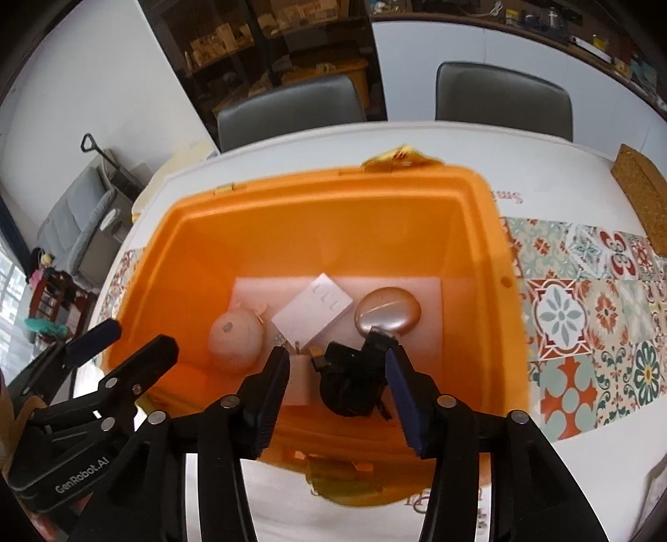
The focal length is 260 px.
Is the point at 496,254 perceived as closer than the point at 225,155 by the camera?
Yes

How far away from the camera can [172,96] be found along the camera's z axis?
38.26 inches

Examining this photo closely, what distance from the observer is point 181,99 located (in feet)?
3.295

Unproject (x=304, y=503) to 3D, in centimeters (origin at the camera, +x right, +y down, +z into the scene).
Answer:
(-3.4, 22.0, 19.1)

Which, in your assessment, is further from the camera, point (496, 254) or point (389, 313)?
point (389, 313)

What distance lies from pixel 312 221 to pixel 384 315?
106 mm

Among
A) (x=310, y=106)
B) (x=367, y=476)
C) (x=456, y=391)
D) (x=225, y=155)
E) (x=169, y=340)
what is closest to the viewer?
(x=367, y=476)

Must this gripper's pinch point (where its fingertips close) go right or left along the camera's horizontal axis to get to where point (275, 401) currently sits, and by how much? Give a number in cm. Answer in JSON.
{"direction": "left", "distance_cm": 2.3}

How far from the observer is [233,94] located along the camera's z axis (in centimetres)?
92.0

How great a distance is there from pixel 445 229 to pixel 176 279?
0.259 meters

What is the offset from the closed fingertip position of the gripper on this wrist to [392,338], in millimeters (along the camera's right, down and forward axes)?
(44, 6, 77)

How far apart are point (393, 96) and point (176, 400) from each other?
3.421 ft

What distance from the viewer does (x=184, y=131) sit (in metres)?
1.228

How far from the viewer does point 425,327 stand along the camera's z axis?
0.805ft

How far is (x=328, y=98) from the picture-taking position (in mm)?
465

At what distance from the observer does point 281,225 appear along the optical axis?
0.734 feet

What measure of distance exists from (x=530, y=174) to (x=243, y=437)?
1.704 ft

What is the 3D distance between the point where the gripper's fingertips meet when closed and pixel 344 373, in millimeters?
79

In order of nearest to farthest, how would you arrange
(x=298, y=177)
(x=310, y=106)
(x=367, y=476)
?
(x=367, y=476), (x=298, y=177), (x=310, y=106)

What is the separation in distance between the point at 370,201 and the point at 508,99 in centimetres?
55.0

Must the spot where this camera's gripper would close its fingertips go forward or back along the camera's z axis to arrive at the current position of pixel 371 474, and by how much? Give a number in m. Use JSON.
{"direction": "back", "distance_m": 0.046}

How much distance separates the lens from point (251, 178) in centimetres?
47.0

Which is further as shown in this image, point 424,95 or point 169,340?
point 424,95

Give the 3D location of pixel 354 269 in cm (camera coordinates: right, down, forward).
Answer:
(1.8, -1.9, 27.2)

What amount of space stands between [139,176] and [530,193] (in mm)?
2383

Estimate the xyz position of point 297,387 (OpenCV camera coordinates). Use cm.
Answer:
(-3.6, 9.0, 21.8)

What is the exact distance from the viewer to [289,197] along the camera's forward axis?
0.198 metres
